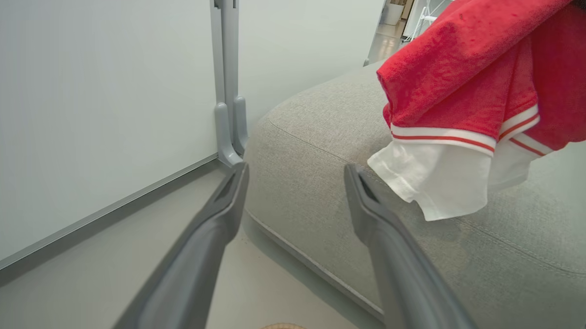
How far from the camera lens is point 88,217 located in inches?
18.91

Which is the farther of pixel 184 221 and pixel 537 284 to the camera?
pixel 184 221

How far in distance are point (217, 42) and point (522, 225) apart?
62.3 centimetres

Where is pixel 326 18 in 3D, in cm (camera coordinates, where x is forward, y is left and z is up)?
(80.8, -11.7, 50.4)

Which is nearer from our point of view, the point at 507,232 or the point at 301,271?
the point at 507,232

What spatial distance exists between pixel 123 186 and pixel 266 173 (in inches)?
13.26

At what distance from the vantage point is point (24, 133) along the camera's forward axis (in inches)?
13.19

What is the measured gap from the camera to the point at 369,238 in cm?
8.7

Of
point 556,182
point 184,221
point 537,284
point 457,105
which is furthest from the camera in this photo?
point 184,221

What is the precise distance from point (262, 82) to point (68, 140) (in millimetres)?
482

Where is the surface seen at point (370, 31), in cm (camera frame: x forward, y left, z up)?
(110.5, -36.4, 62.5)

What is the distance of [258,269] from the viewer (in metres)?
0.518

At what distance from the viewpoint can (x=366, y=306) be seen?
0.414 metres

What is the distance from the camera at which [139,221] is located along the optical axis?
55.3cm

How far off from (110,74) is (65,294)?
1.328ft

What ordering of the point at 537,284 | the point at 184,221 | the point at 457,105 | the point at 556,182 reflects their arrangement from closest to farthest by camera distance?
the point at 457,105
the point at 537,284
the point at 556,182
the point at 184,221

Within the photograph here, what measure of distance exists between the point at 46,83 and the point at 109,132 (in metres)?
0.126

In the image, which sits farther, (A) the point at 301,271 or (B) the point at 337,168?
(A) the point at 301,271

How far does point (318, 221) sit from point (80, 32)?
465 mm

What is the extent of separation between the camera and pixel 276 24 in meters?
0.654

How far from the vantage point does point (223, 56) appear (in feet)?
1.923

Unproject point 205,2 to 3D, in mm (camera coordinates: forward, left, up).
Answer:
(471, 179, 333)

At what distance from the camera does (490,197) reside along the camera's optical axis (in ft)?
0.963
